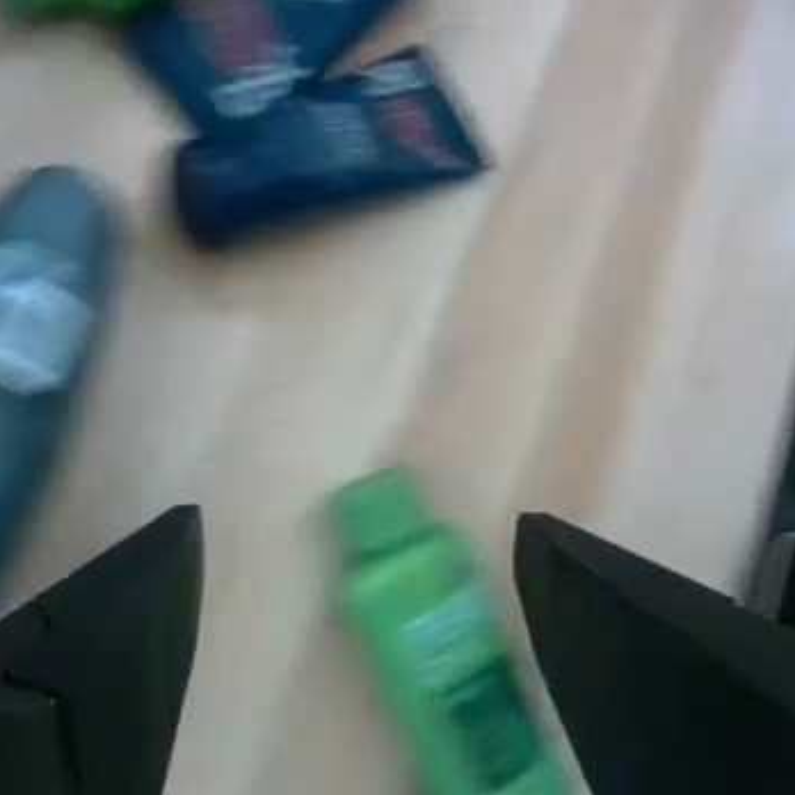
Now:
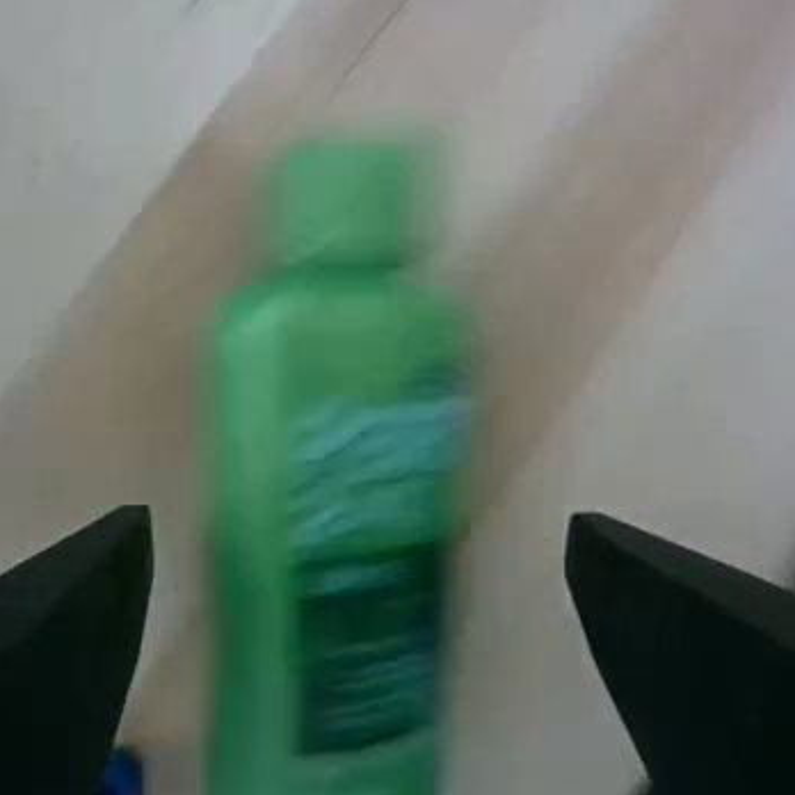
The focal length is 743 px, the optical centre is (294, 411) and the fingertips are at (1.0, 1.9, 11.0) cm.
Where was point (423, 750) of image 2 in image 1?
[545, 775]
